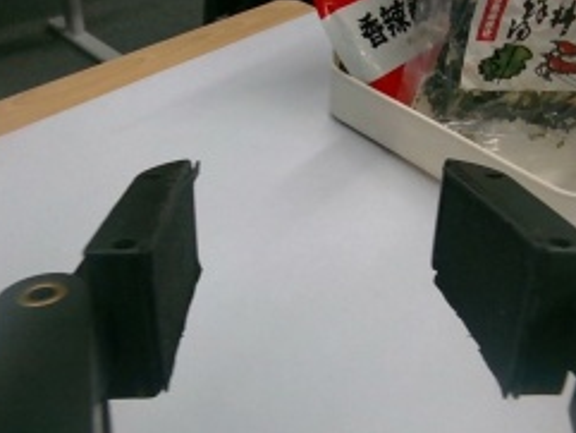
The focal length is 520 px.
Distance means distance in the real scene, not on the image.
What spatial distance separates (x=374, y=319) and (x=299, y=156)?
15.5cm

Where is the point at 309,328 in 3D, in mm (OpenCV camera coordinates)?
(12, 64, 295)

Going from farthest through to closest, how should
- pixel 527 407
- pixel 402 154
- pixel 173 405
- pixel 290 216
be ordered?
pixel 402 154 > pixel 290 216 > pixel 527 407 > pixel 173 405

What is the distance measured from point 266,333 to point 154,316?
214 millimetres

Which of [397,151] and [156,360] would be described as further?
[397,151]

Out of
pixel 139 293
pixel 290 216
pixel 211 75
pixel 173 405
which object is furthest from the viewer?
pixel 211 75

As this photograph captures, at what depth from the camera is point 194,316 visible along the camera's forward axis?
29.2cm

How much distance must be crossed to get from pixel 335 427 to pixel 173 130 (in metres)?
0.26

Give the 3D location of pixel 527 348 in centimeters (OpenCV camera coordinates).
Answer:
(3.9, 2.1, 8.4)

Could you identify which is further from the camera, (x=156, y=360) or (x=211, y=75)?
(x=211, y=75)

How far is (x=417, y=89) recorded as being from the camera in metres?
0.39

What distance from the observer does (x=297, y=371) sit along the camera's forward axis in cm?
27.4

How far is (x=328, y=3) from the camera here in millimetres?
381

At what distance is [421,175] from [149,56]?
11.85 inches

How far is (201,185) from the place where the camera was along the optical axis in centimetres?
37.3

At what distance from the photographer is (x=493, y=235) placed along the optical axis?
91 millimetres

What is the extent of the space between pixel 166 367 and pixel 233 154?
1.068 ft

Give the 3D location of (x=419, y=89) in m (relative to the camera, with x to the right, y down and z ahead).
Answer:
(0.098, -0.094, 0.389)

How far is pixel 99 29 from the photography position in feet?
6.22

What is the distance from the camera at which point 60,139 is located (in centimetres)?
39.3

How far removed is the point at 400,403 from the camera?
26.7cm

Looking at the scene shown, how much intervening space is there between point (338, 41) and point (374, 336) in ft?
0.72

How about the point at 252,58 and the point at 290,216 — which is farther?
the point at 252,58
